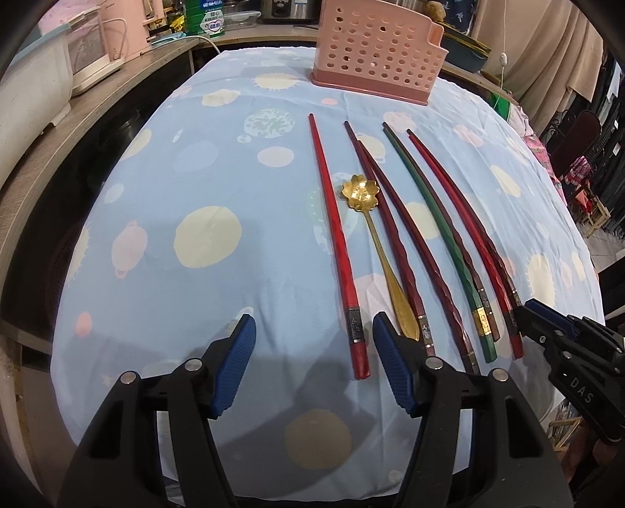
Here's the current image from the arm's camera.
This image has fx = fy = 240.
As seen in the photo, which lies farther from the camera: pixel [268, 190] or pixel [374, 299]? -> pixel [268, 190]
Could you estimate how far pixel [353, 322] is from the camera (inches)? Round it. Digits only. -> 5
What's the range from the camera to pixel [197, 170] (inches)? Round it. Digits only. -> 7
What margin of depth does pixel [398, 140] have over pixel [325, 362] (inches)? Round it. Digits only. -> 4
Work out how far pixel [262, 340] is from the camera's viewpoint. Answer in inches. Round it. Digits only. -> 5
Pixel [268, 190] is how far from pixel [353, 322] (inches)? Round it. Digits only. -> 4
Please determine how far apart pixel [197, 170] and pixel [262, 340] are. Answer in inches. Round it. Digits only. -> 6
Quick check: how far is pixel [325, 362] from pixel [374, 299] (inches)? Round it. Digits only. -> 2
